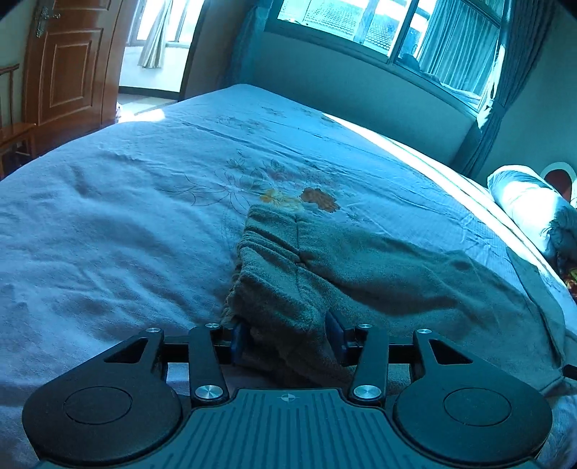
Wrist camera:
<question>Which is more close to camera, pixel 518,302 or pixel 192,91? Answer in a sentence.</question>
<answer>Weighing pixel 518,302 against pixel 192,91 for camera distance, the nearer is pixel 518,302.</answer>
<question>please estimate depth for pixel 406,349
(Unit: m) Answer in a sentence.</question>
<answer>The camera sees pixel 406,349 at a depth of 0.09 m.</answer>
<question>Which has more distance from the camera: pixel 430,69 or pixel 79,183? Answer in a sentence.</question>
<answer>Between pixel 430,69 and pixel 79,183, the one that lies farther from the camera is pixel 430,69.</answer>
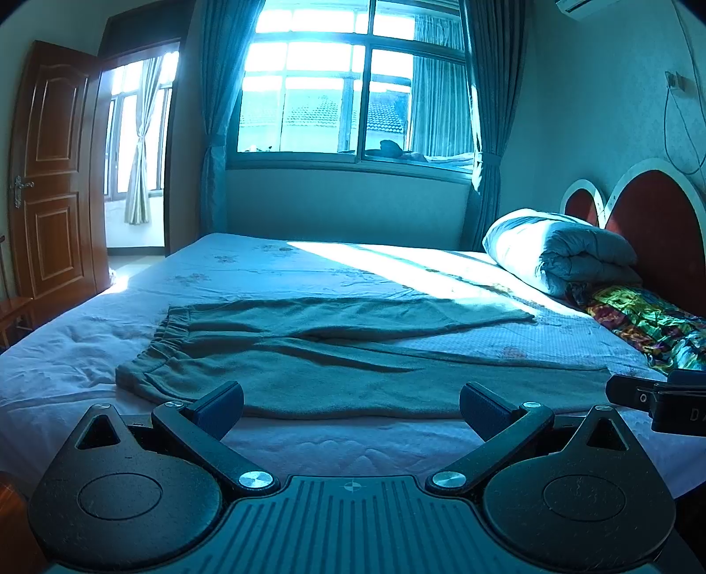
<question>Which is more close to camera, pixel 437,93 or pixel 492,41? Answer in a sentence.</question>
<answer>Weighing pixel 437,93 against pixel 492,41 for camera distance, the nearer is pixel 492,41.</answer>
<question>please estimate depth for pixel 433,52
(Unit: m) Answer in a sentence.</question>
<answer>The camera sees pixel 433,52 at a depth of 1.69 m.</answer>
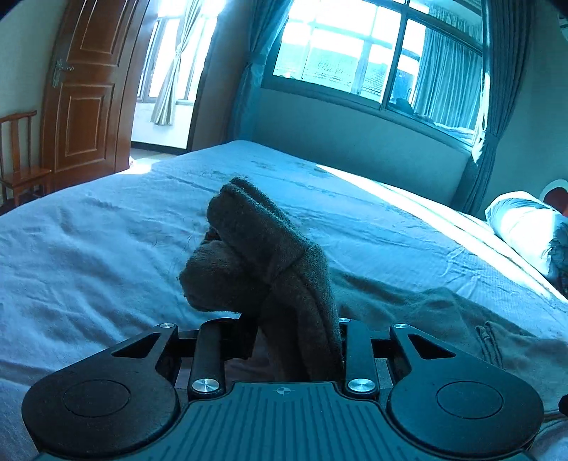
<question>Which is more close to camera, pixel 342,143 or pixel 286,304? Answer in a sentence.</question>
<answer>Weighing pixel 342,143 against pixel 286,304 for camera distance, the nearer is pixel 286,304.</answer>
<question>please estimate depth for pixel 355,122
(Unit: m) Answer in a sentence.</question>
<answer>The camera sees pixel 355,122 at a depth of 1.56 m.</answer>
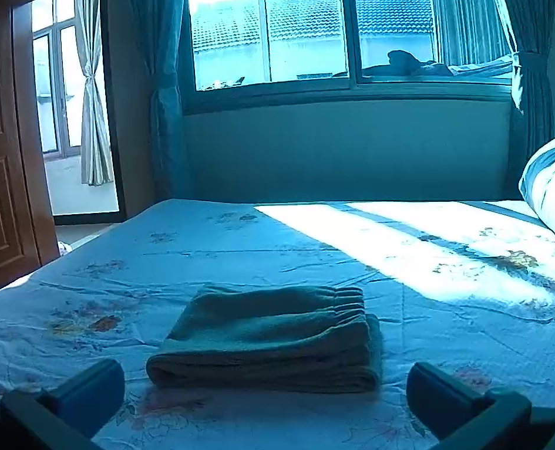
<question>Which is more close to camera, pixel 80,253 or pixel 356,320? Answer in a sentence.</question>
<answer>Weighing pixel 80,253 against pixel 356,320 for camera distance, the nearer is pixel 356,320.</answer>
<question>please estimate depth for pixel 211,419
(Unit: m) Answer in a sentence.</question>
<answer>The camera sees pixel 211,419 at a depth of 0.46 m.</answer>
